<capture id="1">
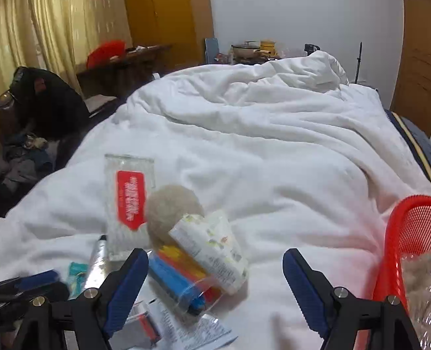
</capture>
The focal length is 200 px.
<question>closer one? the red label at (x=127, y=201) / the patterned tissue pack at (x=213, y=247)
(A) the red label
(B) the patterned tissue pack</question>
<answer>B</answer>
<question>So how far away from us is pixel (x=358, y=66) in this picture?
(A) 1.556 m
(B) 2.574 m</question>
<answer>A</answer>
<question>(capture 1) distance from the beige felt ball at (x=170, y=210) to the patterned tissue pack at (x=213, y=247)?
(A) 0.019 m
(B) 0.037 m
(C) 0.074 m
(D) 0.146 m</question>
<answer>C</answer>
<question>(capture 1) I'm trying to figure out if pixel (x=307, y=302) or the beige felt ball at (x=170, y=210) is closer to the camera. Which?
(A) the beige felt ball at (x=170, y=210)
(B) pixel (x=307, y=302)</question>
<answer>B</answer>
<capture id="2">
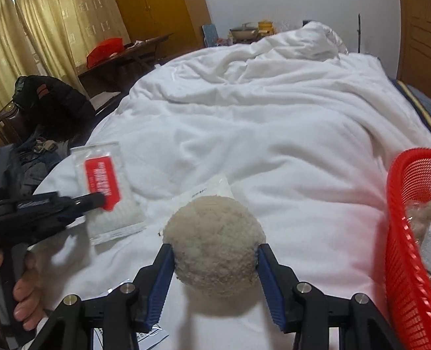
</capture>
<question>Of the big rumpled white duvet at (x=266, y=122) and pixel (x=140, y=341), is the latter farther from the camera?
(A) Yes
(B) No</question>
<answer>B</answer>
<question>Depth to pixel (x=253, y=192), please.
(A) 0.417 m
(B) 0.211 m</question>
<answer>B</answer>
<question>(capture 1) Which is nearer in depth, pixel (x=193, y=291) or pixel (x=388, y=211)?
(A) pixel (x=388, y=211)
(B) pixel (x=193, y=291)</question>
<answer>B</answer>
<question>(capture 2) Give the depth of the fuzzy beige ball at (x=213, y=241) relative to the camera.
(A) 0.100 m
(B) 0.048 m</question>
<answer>A</answer>
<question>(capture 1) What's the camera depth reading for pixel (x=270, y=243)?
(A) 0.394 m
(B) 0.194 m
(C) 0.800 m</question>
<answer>B</answer>
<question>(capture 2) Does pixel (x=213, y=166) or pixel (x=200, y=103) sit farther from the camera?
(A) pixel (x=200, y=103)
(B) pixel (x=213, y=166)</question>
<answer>A</answer>
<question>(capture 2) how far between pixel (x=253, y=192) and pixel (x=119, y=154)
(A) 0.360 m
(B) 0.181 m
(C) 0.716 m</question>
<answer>B</answer>
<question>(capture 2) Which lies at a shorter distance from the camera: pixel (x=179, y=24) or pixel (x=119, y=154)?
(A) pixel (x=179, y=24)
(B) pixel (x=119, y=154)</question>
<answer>B</answer>
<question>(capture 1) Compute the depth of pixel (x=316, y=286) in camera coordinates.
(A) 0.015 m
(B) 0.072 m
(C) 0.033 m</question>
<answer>B</answer>
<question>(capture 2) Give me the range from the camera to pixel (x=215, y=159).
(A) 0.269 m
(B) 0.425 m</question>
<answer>A</answer>
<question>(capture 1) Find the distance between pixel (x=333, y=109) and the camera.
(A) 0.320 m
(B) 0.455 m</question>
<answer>B</answer>
